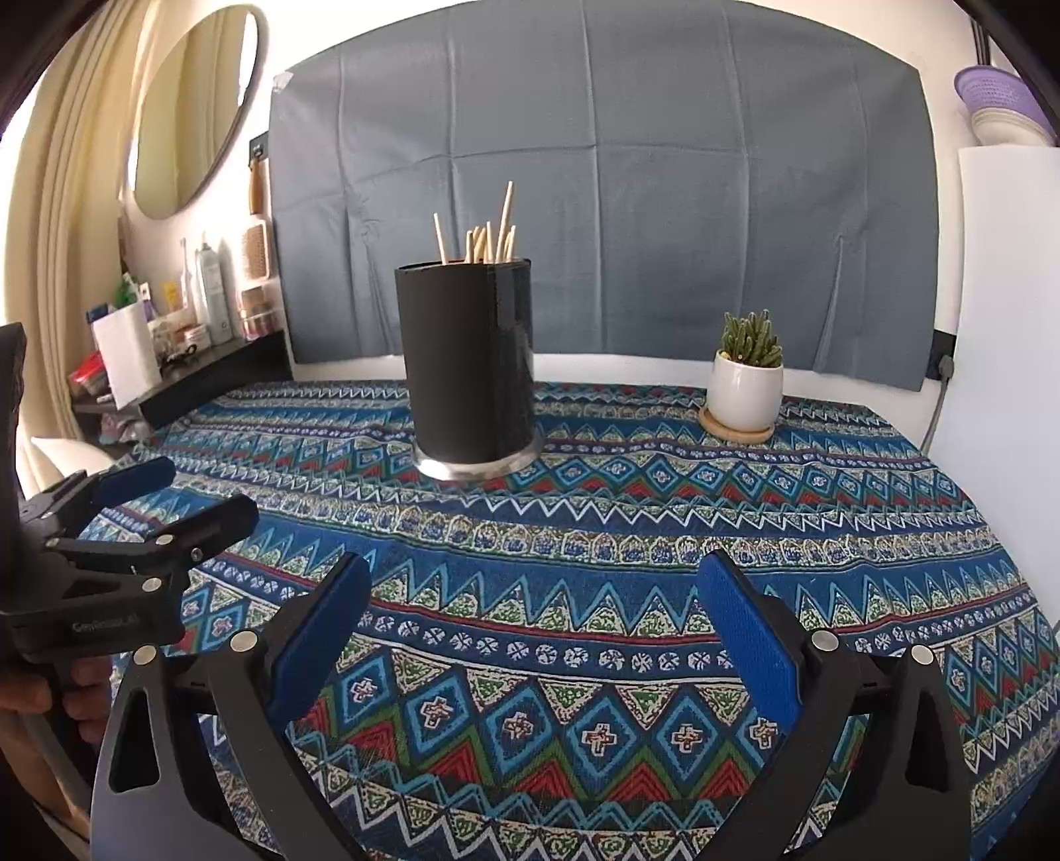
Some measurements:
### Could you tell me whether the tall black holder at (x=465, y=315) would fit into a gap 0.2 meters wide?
yes

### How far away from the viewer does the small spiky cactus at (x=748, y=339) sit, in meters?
0.333

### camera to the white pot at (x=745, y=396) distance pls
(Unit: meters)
0.337

